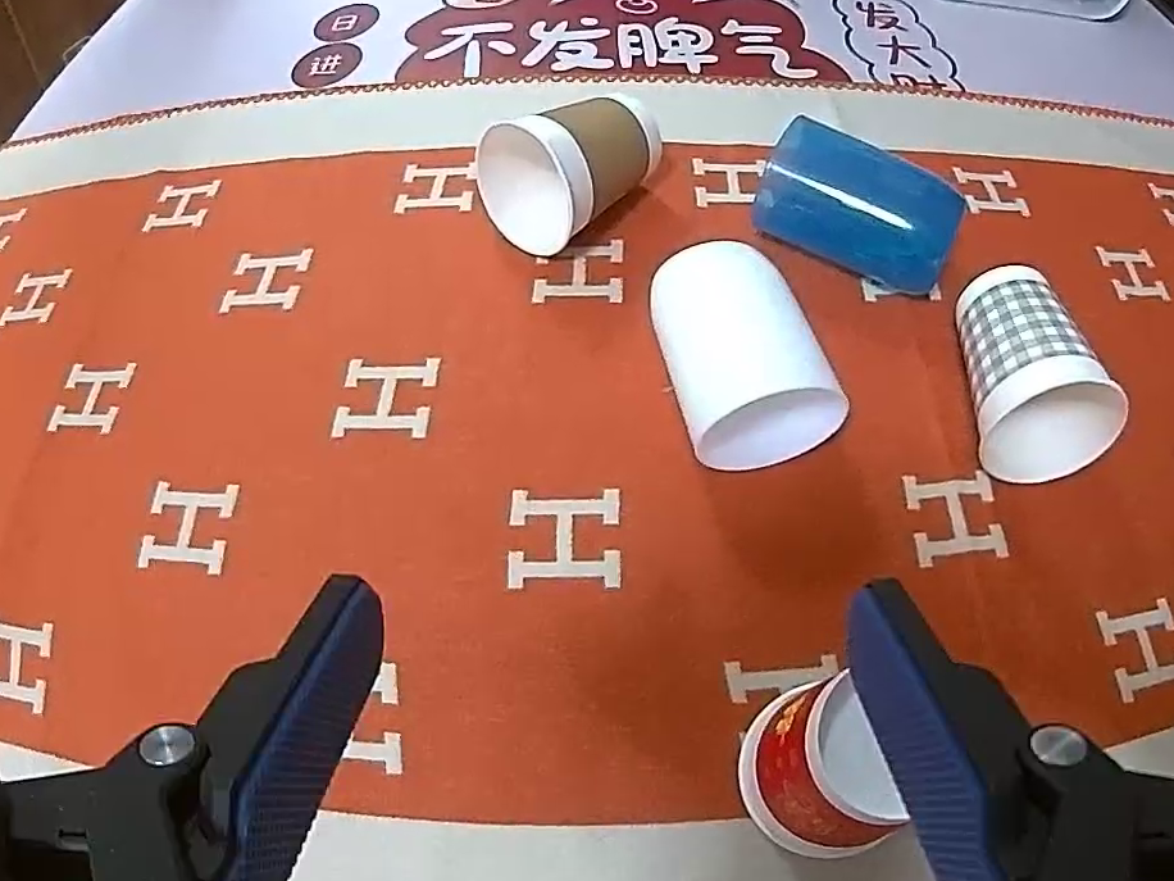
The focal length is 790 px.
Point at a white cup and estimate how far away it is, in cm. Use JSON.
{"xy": [742, 360], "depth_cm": 31.5}
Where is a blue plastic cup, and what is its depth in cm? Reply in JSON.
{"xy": [858, 207], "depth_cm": 38.6}
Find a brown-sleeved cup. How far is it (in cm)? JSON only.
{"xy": [563, 168], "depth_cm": 37.3}
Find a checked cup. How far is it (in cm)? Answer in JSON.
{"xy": [1037, 373], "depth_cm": 30.5}
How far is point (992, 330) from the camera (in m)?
0.340
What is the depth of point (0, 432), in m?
0.346
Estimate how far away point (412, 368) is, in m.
0.379
